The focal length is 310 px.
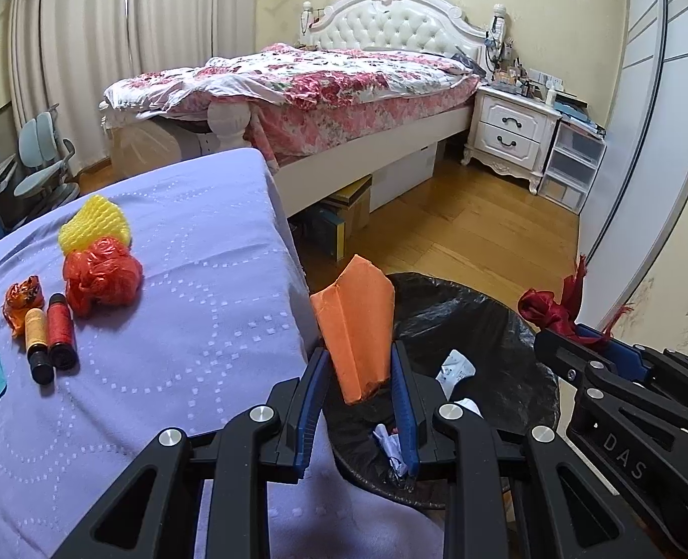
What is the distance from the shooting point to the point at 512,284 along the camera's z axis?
1050 millimetres

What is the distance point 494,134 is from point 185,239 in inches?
73.90

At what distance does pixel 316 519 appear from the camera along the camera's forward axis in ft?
0.317

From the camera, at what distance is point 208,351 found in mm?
158

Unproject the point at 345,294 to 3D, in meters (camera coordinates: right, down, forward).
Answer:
(0.001, 0.006, 0.125)

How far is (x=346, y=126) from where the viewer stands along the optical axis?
33.83 inches

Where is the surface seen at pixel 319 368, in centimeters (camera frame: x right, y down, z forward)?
(-0.9, 3.1, 10.5)

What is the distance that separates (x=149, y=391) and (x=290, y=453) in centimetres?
12.0

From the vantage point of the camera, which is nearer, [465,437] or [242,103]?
[465,437]

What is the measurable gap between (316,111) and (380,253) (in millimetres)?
582

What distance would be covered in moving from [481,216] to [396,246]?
20.88 inches

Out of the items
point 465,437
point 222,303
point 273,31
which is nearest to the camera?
point 465,437

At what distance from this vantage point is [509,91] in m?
1.440

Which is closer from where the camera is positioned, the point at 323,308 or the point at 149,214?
the point at 323,308

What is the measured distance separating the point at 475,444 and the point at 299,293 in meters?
0.177

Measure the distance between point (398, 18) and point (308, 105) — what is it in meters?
1.970

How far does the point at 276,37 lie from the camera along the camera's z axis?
99.29 inches

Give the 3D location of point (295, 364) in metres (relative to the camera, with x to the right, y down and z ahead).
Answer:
(-0.025, 0.044, 0.155)

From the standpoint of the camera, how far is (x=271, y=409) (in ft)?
0.259

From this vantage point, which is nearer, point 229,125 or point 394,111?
point 229,125

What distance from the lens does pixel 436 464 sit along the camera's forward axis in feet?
0.202

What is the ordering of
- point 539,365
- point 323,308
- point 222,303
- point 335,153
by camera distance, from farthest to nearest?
1. point 335,153
2. point 539,365
3. point 222,303
4. point 323,308

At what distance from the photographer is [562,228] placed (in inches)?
52.98
